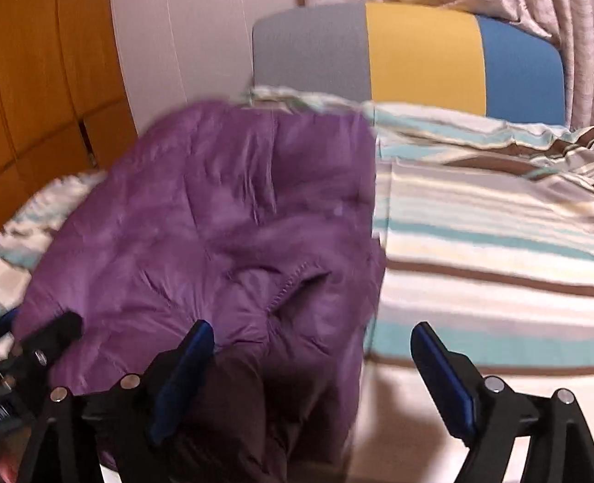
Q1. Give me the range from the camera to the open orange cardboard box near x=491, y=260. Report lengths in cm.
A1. not found

